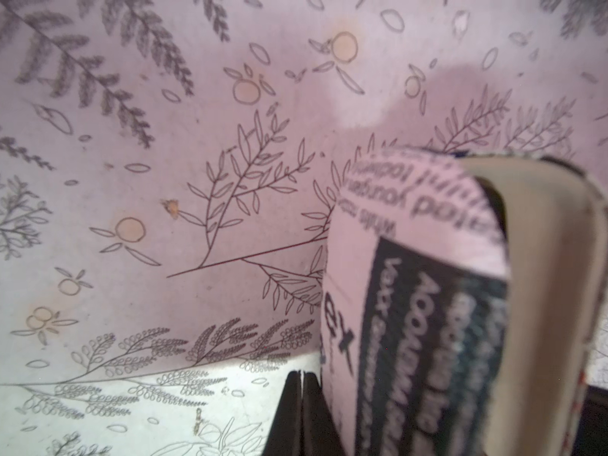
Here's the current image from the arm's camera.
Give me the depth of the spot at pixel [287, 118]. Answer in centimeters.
8.4 centimeters
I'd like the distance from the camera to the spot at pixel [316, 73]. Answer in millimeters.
83 millimeters
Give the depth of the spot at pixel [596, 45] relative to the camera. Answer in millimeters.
95 millimeters
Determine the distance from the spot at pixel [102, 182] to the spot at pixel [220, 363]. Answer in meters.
0.073 meters
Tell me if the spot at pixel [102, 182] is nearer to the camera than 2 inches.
nope
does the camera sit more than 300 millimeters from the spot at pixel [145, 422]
nope
